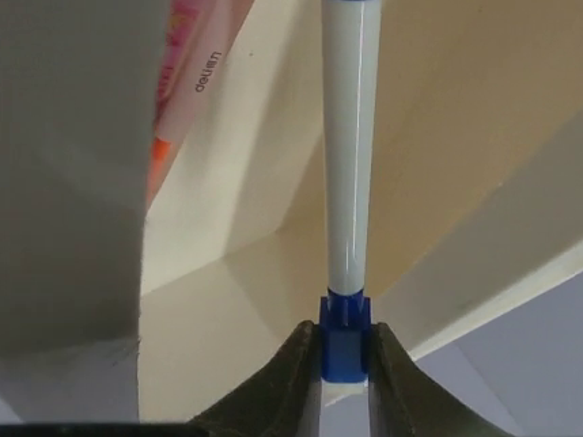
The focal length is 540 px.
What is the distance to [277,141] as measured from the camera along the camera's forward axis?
0.694 feet

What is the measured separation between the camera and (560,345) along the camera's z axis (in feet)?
1.269

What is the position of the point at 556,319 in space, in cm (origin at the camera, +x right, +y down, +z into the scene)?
(19.9, 7.6, 38.0)

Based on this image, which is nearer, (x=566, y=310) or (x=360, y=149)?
(x=360, y=149)

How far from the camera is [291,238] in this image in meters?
0.273

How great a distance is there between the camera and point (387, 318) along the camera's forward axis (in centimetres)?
16.1

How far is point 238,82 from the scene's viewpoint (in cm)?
17.1

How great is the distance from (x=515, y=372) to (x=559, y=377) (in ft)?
0.147

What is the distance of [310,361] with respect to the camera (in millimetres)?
133

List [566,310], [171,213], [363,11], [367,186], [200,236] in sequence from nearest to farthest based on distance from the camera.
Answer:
[363,11] → [367,186] → [171,213] → [200,236] → [566,310]

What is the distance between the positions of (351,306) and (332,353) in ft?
0.041

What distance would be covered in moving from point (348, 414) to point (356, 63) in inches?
15.17

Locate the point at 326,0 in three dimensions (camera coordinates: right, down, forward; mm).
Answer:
(6, -38, 93)

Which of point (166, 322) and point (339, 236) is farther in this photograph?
point (166, 322)

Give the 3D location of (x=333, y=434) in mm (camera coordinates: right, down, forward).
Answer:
(34, 174, 420)

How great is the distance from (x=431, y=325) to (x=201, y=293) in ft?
0.439

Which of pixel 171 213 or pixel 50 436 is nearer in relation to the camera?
pixel 50 436

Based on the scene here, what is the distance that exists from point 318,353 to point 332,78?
0.221 feet

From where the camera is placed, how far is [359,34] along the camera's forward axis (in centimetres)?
9.4

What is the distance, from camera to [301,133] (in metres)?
0.217

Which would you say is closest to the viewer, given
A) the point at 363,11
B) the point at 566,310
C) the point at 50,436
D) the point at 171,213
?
the point at 50,436

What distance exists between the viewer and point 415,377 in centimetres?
8.4
